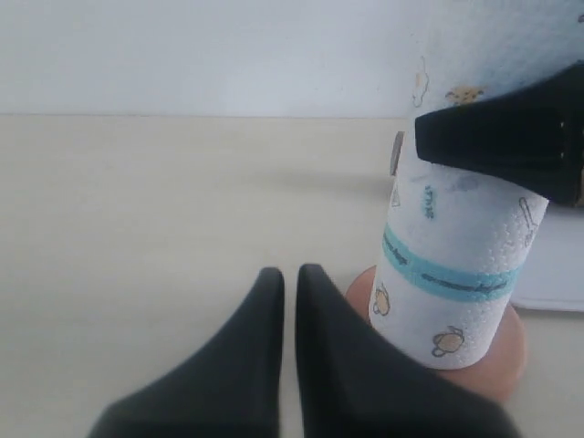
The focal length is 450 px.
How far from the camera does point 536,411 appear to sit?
28.4 cm

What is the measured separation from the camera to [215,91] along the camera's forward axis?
653mm

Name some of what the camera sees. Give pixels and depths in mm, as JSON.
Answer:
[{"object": "roll", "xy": [456, 275], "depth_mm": 226}]

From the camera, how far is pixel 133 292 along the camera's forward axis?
14.50 inches

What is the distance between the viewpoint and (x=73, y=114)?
2.205ft

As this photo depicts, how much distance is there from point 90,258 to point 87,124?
1.030 feet

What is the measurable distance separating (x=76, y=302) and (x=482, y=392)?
0.988ft

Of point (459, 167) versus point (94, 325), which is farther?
point (94, 325)

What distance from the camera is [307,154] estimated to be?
577 mm

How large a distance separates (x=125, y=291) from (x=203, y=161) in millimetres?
228

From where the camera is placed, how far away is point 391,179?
1.724 ft

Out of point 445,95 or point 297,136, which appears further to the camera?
point 297,136

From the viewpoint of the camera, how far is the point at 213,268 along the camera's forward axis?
15.46 inches

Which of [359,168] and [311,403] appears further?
[359,168]

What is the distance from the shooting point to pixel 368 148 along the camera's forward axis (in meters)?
0.594

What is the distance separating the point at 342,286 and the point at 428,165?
19.1cm

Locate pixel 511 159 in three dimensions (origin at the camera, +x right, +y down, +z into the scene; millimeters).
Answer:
(83, -15, 170)

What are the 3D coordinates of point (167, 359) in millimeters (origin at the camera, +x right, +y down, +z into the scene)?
(-85, 112, 314)
